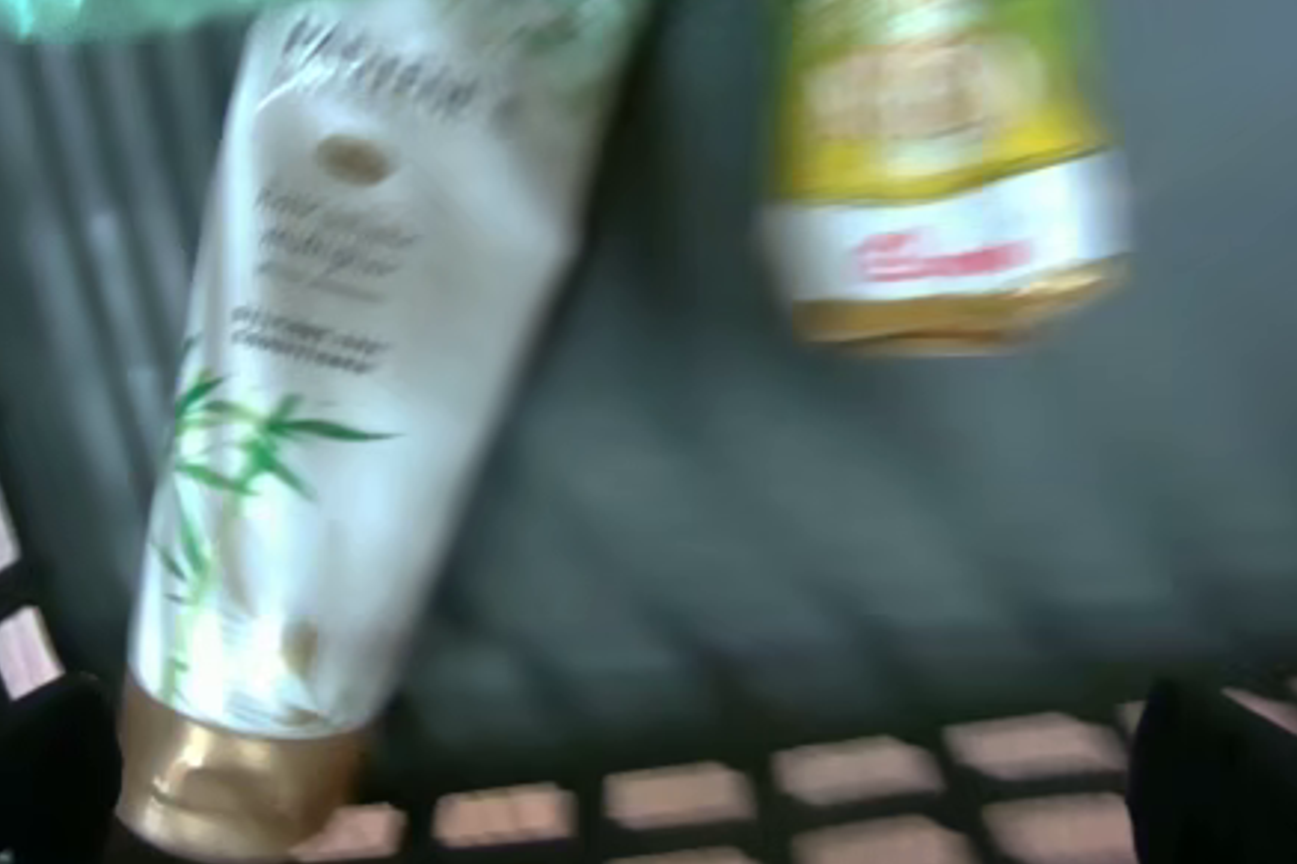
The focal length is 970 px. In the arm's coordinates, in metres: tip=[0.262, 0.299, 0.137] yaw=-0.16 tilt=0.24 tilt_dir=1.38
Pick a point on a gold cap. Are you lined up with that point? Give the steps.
Gold cap: at (230, 794)
Spot straight below the gripper: (598, 436)
Error right in the picture ~ -0.068 m
Error up in the picture ~ -0.057 m
Picture right, in the arm's axes = (cos(yaw), sin(yaw)) = (cos(-0.16), sin(-0.16)) = (0.987, -0.159)
Picture up, in the arm's axes = (-sin(yaw), cos(yaw)) = (0.159, 0.987)
Move = error right * picture right + error up * picture up = -0.068 * (0.987, -0.159) + (-0.057) * (0.159, 0.987) = (-0.076, -0.045) m
New position = tip + move = (0.262, 0.299) + (-0.076, -0.045) = (0.186, 0.254) m
Length of the move = sqrt((-0.076)**2 + (-0.045)**2) = 0.088 m
Lined up (within 0.02 m)? 0.088 >= 0.02, so no
